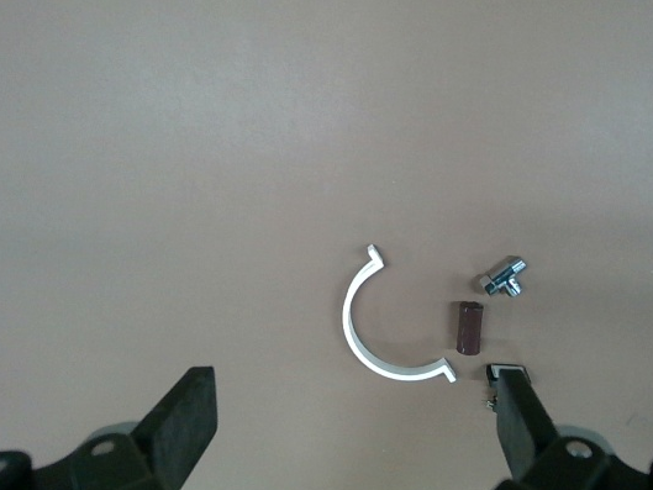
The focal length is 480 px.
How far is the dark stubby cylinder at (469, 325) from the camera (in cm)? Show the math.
Actual span ≈ 6.6 cm
Opposite edges: (468, 355), (471, 302)
Apparent span = √((471 - 468)² + (355 - 302)²) = 53 px
Distance = focal length × actual span / apparent span = 480 × 6.6 / 53 = 59.8 cm
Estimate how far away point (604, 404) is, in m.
0.621
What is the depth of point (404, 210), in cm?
59.2
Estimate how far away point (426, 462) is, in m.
0.635
